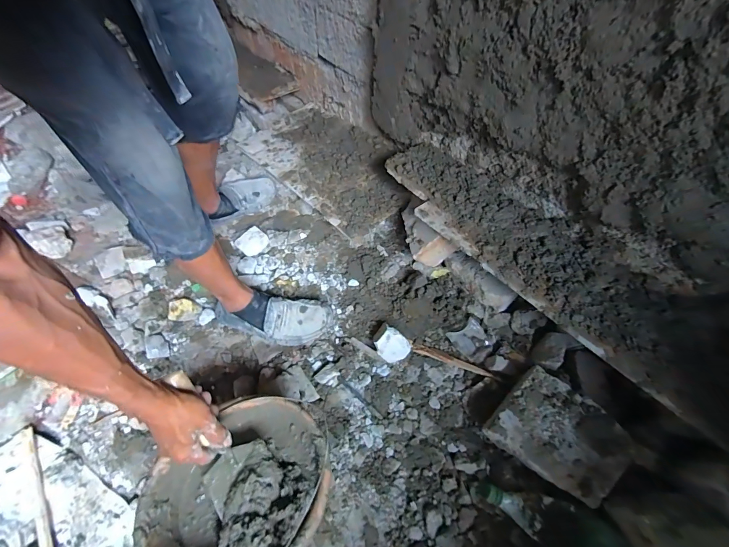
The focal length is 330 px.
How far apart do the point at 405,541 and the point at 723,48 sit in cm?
85.9

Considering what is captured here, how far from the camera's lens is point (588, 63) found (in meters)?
0.51

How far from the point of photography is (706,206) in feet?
1.69

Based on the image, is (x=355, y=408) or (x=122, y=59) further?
(x=355, y=408)

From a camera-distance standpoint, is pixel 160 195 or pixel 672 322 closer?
pixel 160 195

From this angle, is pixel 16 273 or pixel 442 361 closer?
pixel 16 273

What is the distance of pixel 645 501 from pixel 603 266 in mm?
421

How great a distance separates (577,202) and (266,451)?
2.449 feet

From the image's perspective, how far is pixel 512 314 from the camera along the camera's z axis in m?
0.79

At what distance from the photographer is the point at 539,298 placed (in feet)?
2.02

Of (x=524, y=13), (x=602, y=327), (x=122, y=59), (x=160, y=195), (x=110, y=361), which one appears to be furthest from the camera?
(x=602, y=327)

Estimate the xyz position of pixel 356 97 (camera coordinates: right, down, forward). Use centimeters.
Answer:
(-2.5, -54.1, 100.4)

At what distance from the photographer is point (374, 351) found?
0.76 metres

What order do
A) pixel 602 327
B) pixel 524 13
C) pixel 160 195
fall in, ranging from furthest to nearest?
1. pixel 602 327
2. pixel 524 13
3. pixel 160 195

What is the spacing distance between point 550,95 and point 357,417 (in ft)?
2.38

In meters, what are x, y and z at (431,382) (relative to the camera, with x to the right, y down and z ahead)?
(0.151, 0.244, 0.735)

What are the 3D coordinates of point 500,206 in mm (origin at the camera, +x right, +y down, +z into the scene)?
(312, -153, 752)

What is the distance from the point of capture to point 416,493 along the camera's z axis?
62.1 cm

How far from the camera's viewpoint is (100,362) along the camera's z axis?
0.33 m

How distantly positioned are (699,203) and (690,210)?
13 mm

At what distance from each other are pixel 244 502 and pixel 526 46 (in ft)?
2.80

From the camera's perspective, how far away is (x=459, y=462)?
0.65m

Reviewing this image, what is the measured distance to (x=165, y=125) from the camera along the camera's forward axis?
0.42 m
